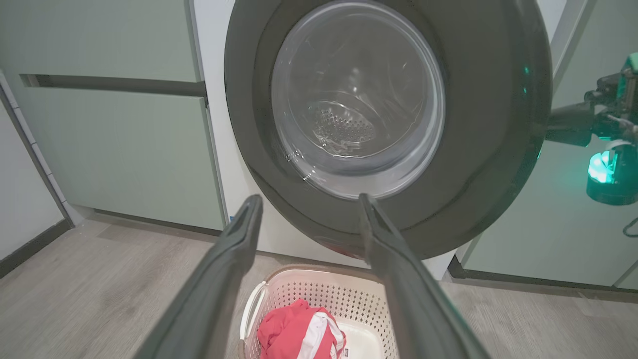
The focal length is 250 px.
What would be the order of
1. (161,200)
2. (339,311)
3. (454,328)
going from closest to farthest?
1. (454,328)
2. (339,311)
3. (161,200)

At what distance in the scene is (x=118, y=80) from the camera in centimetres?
52.6

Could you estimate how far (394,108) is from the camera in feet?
1.547

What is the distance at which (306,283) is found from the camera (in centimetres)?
55.2

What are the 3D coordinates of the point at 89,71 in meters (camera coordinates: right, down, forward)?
(-0.506, -0.223, 0.522)

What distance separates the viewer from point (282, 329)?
0.449 meters

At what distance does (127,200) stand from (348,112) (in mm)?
705

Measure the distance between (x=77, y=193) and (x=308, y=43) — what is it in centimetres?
86.9

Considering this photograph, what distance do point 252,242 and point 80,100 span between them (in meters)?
0.757

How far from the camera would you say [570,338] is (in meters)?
0.560

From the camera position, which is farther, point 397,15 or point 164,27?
point 164,27

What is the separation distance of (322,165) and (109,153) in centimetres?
57.5

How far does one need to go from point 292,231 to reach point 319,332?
0.879ft

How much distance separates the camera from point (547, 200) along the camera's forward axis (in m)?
0.500

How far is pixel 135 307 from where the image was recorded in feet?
1.964

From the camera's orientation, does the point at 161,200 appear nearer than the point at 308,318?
No

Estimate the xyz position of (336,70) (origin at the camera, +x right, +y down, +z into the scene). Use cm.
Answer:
(3.5, -19.0, 45.9)

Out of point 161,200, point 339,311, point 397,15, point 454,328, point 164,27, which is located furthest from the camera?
point 161,200

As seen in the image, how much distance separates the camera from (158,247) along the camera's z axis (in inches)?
30.50

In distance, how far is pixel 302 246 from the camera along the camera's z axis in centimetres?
68.9

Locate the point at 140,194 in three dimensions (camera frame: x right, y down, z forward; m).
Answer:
(-0.514, 0.065, 0.701)

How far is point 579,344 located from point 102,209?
1.394 m

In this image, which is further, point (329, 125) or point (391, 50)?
point (329, 125)
